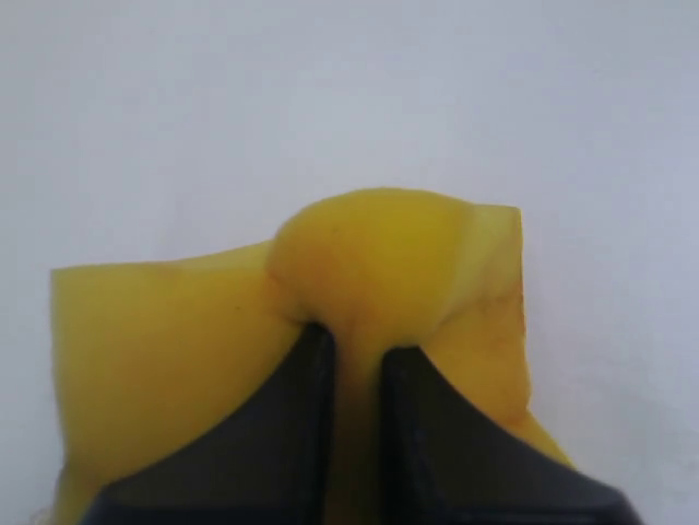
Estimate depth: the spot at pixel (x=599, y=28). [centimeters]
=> 17.3
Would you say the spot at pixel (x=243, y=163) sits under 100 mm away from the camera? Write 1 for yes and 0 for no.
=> 0
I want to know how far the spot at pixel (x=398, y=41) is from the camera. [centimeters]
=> 18.9
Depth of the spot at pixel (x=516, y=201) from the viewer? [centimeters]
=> 16.6
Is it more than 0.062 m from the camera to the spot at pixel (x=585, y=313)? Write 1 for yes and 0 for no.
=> 1
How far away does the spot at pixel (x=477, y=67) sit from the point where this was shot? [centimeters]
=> 18.0
